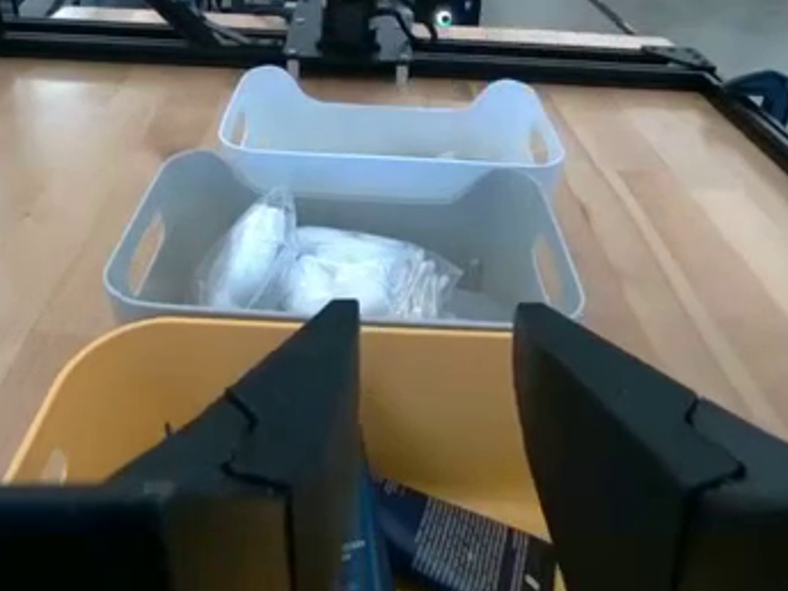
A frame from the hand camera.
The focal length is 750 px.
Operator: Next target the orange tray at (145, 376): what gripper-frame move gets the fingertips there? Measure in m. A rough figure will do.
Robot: 0.10 m to the left, 0.10 m down and 0.14 m forward, gripper frame.
